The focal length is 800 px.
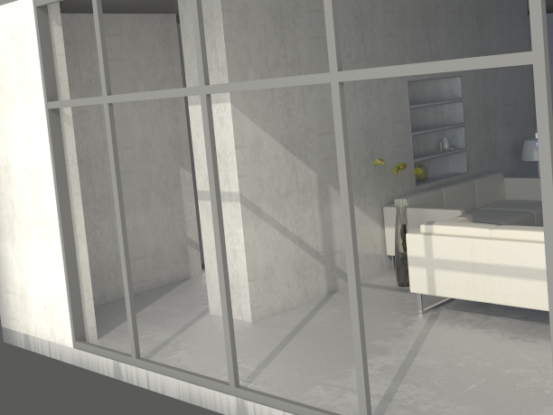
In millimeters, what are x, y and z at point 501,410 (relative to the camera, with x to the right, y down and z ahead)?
(1135, 1020, 4104)

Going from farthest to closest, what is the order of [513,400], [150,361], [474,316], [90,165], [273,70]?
[90,165] → [273,70] → [474,316] → [150,361] → [513,400]

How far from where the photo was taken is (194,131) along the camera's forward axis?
616 cm

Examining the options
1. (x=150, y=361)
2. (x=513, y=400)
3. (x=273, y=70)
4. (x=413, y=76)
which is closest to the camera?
(x=513, y=400)

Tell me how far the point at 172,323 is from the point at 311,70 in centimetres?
227

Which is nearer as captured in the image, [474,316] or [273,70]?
[474,316]

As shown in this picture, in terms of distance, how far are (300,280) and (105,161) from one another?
2033mm

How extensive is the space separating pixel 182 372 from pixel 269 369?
1.74ft

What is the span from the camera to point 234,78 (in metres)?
5.84

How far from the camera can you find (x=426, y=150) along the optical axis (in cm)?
798

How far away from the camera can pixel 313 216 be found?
6505 mm

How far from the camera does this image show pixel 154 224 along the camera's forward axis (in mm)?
7407

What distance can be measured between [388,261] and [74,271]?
2.83 m

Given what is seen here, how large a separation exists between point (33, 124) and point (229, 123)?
54.9 inches

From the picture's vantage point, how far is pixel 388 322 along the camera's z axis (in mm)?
5729

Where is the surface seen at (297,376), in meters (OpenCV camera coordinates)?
(0.13, 1.00, 4.85)

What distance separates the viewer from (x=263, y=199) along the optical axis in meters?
6.09

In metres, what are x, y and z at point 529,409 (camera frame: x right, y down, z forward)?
(1.27, 1.01, 4.08)

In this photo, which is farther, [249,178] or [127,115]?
[127,115]

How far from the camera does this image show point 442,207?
24.3 feet

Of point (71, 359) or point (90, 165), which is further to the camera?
point (90, 165)

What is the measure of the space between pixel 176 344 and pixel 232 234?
91 centimetres

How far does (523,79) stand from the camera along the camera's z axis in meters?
8.90
